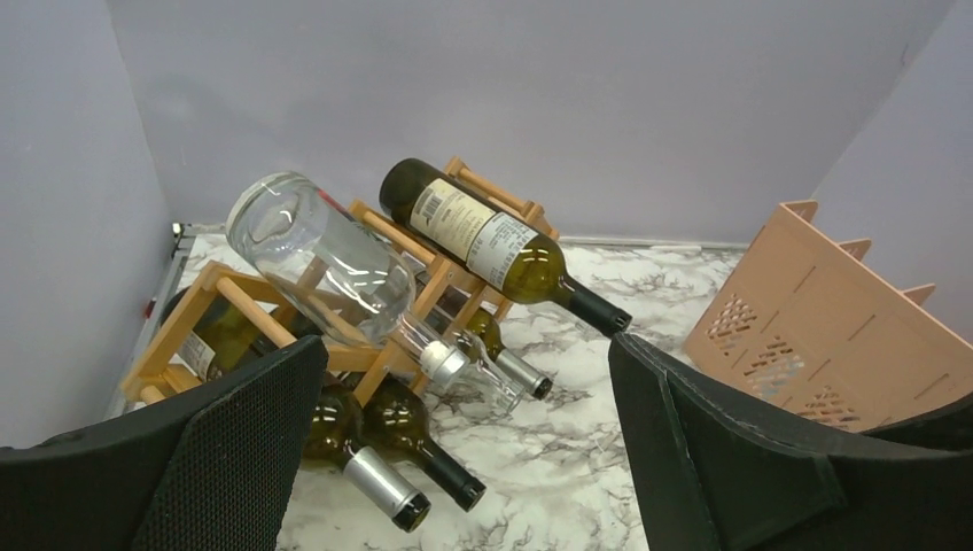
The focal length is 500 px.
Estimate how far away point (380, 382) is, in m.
0.46
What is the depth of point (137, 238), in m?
0.66
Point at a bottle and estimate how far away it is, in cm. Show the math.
Location: (512, 255)
Edge pixels: (486, 280), (524, 224)
Apparent size = √((524 - 486)² + (280 - 224)²) = 68 px
Real size ≈ 6.6 cm
Depth = focal length × real size / apparent size = 500 × 6.6 / 68 = 48.5 cm
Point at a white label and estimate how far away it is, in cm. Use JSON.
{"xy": [197, 355], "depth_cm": 41.6}
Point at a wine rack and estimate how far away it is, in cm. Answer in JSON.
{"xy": [160, 378], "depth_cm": 40.1}
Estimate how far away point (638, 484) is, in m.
0.13
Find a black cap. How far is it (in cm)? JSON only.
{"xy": [410, 517], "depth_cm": 36.1}
